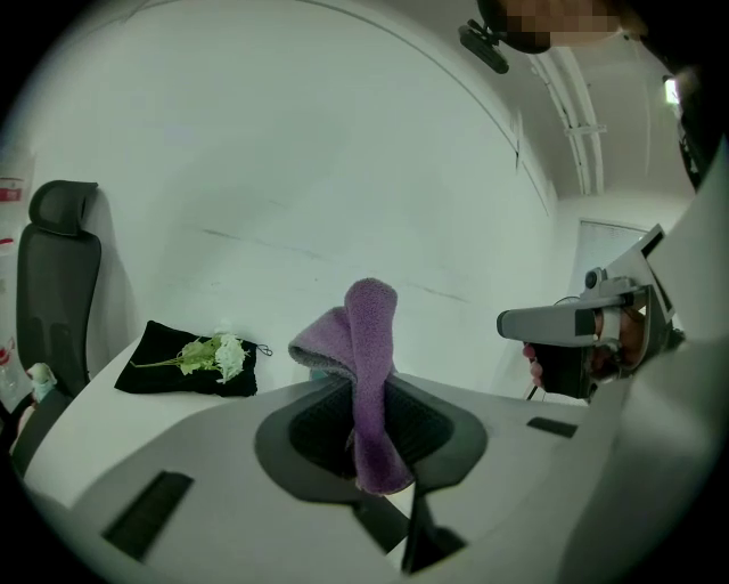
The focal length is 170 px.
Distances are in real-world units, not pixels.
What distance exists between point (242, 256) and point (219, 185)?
19.8 cm

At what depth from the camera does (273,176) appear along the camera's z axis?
367 millimetres

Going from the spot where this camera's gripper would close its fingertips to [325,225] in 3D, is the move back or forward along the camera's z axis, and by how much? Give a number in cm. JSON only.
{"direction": "forward", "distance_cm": 34.5}

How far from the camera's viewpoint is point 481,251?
2.499ft

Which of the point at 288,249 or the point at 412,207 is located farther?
the point at 412,207

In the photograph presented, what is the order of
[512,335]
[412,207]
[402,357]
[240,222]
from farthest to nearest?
1. [402,357]
2. [412,207]
3. [240,222]
4. [512,335]

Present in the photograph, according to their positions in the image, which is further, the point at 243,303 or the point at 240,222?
the point at 243,303

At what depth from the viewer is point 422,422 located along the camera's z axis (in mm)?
67

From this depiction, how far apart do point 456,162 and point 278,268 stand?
79.9 cm

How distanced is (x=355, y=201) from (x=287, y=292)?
12.98 inches

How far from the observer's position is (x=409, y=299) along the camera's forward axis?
63.8cm

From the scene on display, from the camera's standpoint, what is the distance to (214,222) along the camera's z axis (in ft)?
1.100

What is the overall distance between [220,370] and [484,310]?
3.886ft

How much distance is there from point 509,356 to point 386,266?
5.729ft

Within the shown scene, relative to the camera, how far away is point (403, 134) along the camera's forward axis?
1.527 ft

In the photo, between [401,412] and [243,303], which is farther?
[243,303]

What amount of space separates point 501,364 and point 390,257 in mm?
1620

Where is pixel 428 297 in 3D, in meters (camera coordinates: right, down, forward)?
(0.256, 0.020, 0.678)

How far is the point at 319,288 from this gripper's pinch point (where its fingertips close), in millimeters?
413

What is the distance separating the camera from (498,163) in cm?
69.0

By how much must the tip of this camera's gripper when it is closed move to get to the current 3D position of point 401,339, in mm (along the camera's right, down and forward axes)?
(134, 136, 559)

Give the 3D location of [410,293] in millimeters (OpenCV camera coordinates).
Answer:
(167, 6, 633)

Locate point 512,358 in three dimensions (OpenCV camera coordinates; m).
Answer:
(1.537, 0.703, 1.427)

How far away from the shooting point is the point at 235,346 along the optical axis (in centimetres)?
31.9

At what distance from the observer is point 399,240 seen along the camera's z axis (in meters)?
0.560

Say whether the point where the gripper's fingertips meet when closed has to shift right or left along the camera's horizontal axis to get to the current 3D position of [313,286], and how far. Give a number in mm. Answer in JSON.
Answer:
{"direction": "left", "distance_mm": 159}

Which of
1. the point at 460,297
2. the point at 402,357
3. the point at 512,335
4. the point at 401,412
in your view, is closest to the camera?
the point at 401,412
